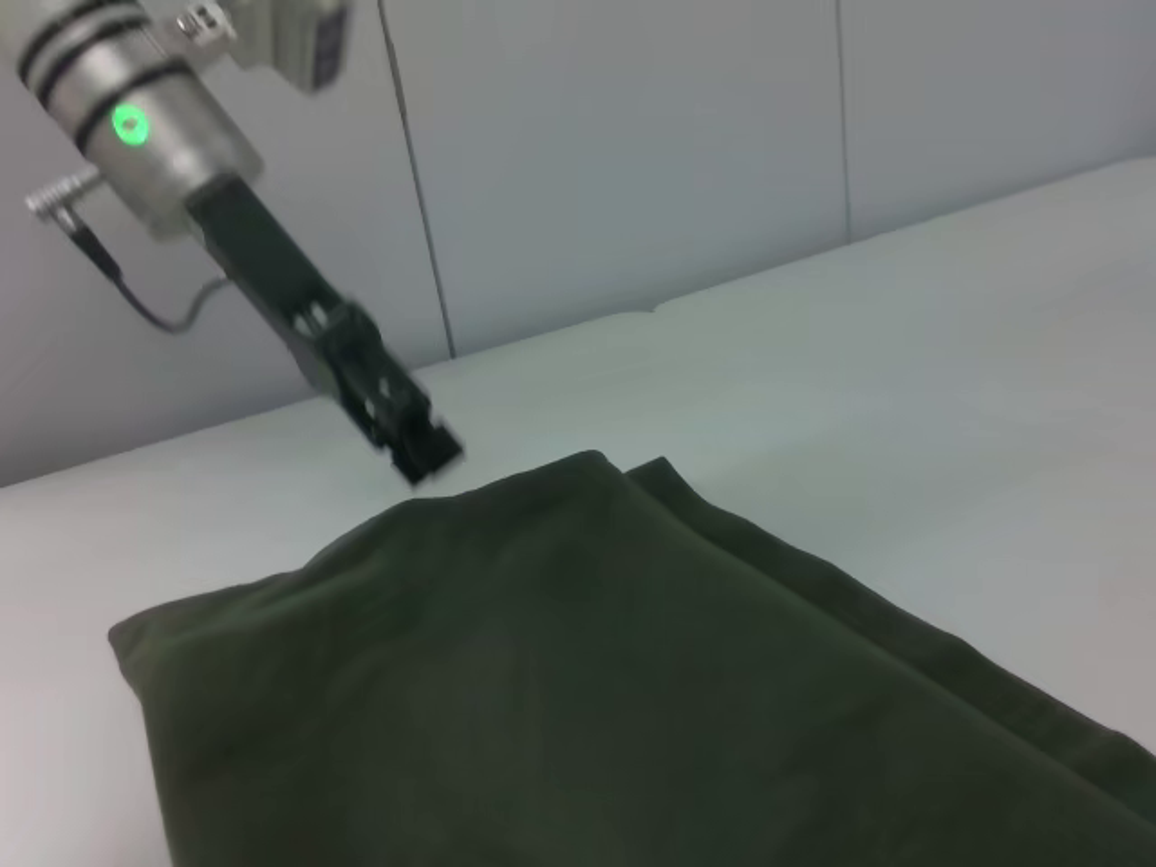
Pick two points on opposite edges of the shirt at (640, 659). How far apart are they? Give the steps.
True size ≈ 34.2 cm
Endpoints: (116, 659), (987, 659)
Apparent size = 987 − 116 = 871 px
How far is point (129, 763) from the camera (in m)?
0.40
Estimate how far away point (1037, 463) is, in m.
0.50
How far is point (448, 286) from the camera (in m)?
0.82
